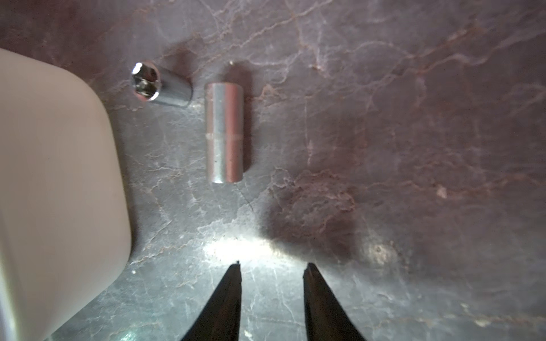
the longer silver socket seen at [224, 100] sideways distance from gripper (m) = left: 0.02
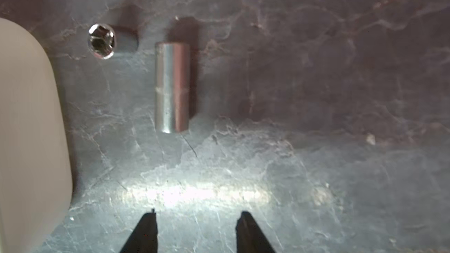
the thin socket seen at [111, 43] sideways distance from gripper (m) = left: 0.04
